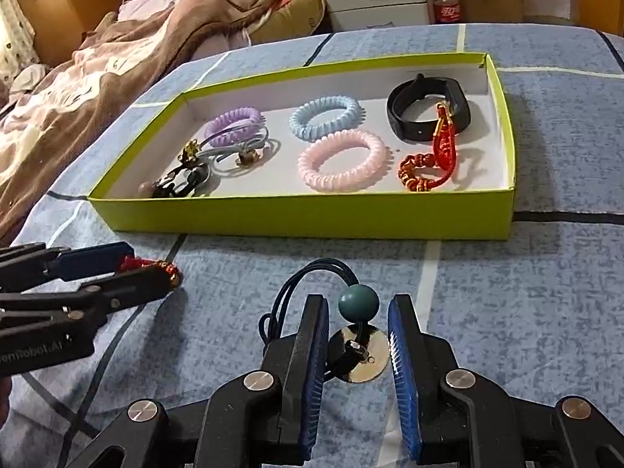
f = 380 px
| viewer distance to the brown blanket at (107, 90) (mm) | 675 |
| the teal bead range from camera (mm) | 118 |
| the teal bead breadth (mm) | 13 |
